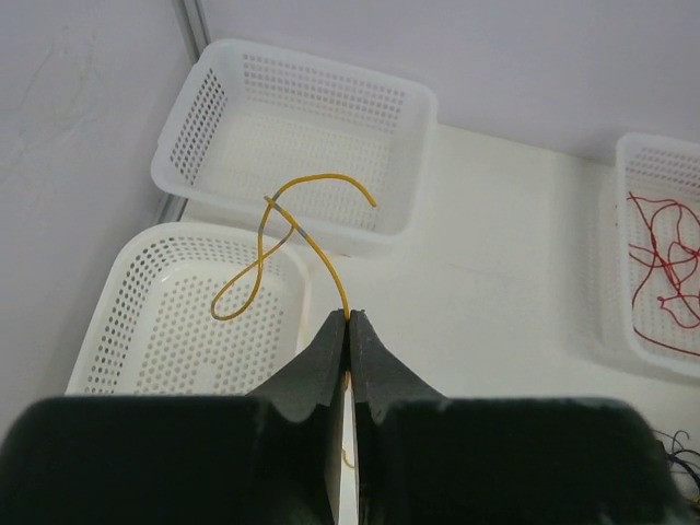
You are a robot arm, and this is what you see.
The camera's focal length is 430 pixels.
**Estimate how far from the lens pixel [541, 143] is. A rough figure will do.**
Around 71cm.

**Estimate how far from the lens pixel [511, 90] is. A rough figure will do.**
Around 62cm.

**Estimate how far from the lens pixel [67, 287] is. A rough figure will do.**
Around 52cm.

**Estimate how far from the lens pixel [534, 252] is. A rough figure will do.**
Around 66cm.

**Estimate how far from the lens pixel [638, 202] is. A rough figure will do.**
Around 69cm.

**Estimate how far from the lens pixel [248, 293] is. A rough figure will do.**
Around 60cm.

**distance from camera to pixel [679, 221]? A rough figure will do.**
Pixel [679, 221] sits about 69cm away.

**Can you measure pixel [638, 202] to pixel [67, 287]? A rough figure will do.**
roughly 86cm

